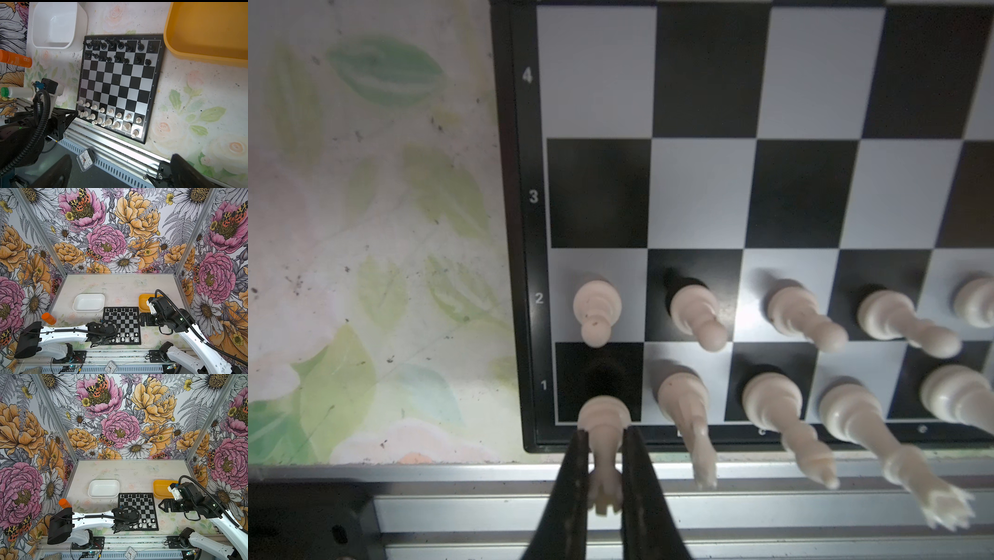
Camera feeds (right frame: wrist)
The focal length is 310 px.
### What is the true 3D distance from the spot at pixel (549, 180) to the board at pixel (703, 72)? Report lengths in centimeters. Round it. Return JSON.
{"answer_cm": 5}

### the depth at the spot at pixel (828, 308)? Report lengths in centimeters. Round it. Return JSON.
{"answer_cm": 11}

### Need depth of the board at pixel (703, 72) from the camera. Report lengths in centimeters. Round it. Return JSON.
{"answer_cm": 9}

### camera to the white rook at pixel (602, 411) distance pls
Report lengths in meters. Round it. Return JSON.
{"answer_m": 0.10}

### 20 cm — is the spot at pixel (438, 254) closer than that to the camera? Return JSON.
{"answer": true}

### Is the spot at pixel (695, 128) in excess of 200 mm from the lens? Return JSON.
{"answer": false}

